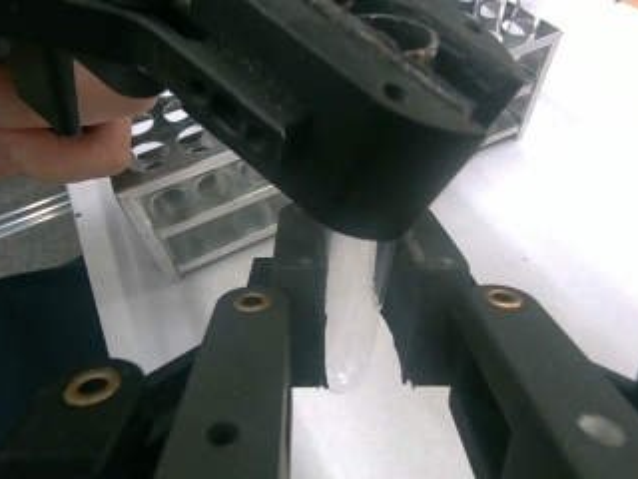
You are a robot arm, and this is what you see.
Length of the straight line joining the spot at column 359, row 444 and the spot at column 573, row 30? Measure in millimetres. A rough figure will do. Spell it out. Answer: Three hundred eighty-four millimetres.
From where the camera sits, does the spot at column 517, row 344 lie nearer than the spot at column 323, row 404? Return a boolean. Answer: True
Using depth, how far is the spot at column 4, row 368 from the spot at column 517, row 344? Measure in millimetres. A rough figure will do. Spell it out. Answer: Two hundred ninety-three millimetres.
